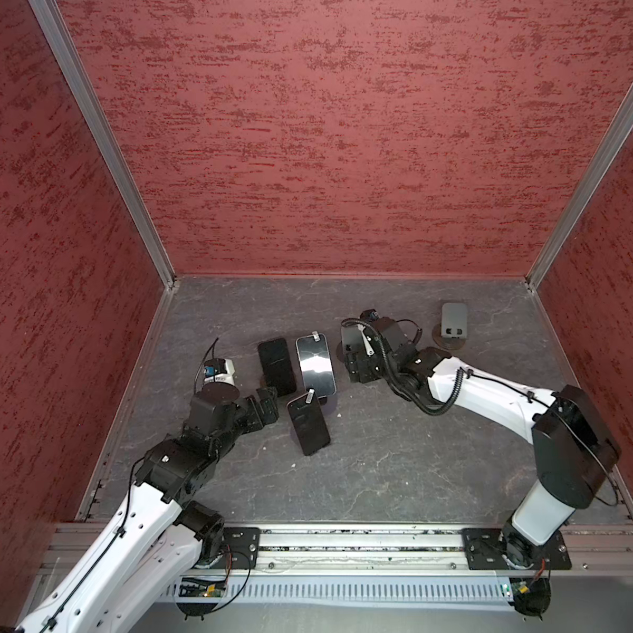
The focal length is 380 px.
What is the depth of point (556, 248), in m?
1.15
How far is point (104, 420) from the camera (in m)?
0.93
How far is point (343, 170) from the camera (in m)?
0.97
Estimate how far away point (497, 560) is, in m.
0.74
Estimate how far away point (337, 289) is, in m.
1.21
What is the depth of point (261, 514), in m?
0.80
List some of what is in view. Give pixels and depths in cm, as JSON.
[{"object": "grey stand wooden base", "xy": [454, 314], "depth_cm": 103.8}]
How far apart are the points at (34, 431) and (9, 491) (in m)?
0.10
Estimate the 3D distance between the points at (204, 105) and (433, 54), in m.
0.50
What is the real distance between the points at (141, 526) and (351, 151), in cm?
84.8
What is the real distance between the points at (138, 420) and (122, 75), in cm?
77.9
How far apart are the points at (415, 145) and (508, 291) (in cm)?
56.6
